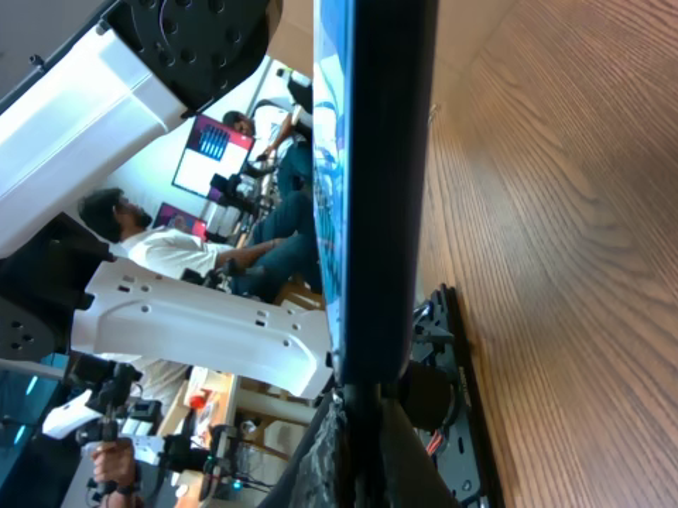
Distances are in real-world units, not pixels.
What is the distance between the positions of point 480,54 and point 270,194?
2330 mm

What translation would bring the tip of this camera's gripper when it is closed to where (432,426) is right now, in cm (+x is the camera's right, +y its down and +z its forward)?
(8.5, 13.4, 34.6)

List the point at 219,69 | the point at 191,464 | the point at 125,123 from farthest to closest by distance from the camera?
the point at 191,464
the point at 125,123
the point at 219,69

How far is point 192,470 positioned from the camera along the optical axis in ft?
4.71

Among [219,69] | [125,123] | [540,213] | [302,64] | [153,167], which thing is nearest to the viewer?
[219,69]

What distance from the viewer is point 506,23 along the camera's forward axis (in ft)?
2.32

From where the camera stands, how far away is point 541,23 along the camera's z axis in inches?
24.08

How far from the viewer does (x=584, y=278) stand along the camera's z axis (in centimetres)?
38.3

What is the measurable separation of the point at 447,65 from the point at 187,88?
657 mm

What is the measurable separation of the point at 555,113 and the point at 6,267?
0.53 metres

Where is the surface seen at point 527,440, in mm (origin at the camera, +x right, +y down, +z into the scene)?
(159, 158, 374)

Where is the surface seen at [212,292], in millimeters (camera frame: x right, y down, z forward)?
(-104, 32, 391)

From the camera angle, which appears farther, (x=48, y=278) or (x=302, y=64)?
(x=302, y=64)

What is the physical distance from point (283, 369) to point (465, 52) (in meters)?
0.64

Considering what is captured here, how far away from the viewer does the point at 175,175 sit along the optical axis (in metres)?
3.21

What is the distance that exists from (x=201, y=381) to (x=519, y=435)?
1.65 meters

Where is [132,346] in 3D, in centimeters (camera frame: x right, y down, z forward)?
(-16.1, 7.2, 37.1)

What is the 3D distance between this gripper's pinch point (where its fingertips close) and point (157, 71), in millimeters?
205

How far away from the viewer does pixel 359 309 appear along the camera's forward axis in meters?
0.07

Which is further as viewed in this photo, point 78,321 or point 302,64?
point 302,64

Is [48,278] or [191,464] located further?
[191,464]

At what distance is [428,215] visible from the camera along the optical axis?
2.277ft

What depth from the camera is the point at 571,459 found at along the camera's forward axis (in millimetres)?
331

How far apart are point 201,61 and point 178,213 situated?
3.32 meters

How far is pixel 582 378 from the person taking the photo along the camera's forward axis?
1.143 feet

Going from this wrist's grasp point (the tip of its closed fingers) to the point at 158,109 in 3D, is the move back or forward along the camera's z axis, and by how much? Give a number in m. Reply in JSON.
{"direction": "forward", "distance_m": 0.146}

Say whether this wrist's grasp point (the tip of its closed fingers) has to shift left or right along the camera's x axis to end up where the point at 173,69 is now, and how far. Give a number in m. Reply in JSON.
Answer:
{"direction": "left", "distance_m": 0.086}
